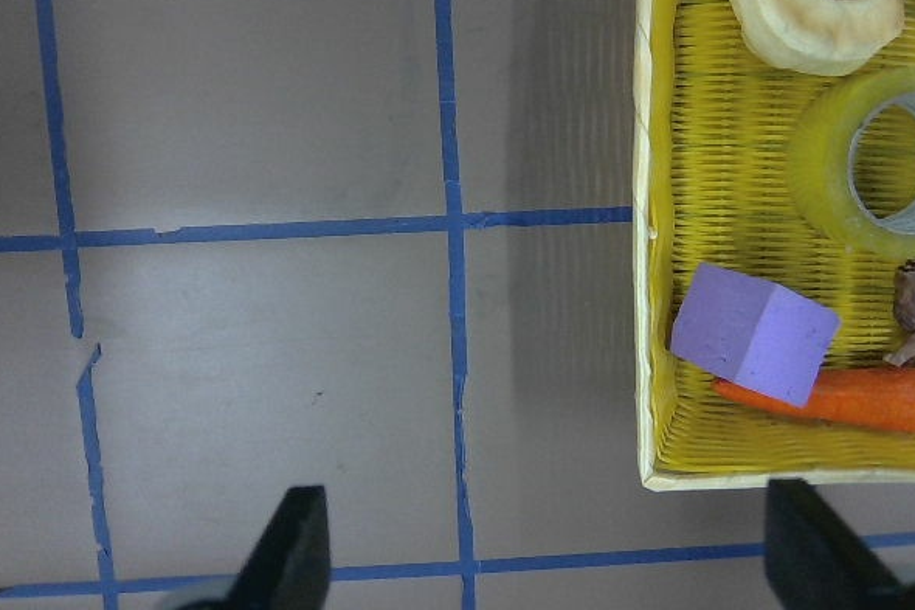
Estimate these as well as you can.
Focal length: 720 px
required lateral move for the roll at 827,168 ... Right.
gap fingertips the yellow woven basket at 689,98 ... 34.2 cm.
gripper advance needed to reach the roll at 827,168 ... 26.0 cm.
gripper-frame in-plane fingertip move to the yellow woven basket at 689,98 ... 11.0 cm to the right / 11.5 cm up.
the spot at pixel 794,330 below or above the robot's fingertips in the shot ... Above.
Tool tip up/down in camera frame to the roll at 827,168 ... Up.
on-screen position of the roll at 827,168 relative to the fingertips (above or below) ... Above.
